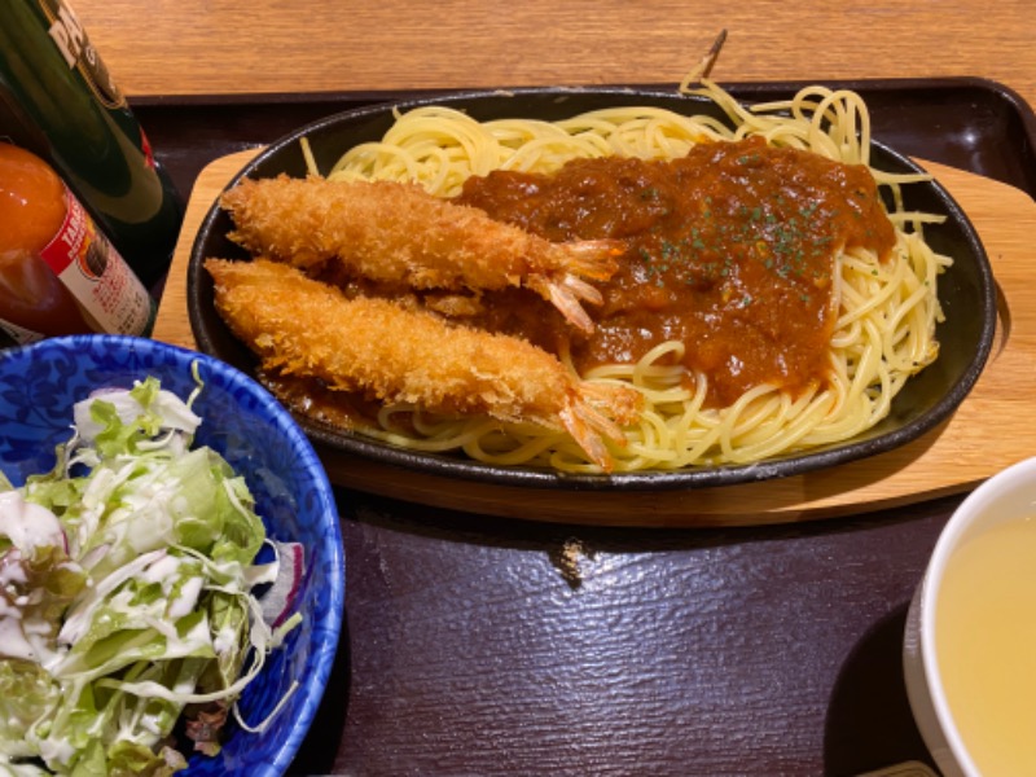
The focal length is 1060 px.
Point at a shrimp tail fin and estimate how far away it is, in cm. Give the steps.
Pixel: (600, 420)
Opposite edges: (587, 455), (611, 386)
Size in pixels = √((611 - 587)² + (455 - 386)²) = 73 px
Physical size ≈ 2.2 cm
Depth = focal length · physical size / size in pixels = 1060 · 2.2 / 73 = 31.9 cm
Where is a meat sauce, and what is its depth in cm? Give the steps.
Pixel: (699, 258)
Opposite edges: (459, 200), (886, 254)
Size in pixels = √((886 - 459)² + (254 - 200)²) = 430 px
Physical size ≈ 13.9 cm
Depth = focal length · physical size / size in pixels = 1060 · 13.9 / 430 = 34.3 cm
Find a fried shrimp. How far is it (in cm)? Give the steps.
Pixel: (411, 356)
Opposite edges: (216, 294), (628, 422)
Size in pixels = √((628 - 216)² + (422 - 294)²) = 431 px
Physical size ≈ 13.1 cm
Depth = focal length · physical size / size in pixels = 1060 · 13.1 / 431 = 32.2 cm
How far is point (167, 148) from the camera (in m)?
0.404
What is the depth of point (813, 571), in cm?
31.7
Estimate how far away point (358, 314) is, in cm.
32.9
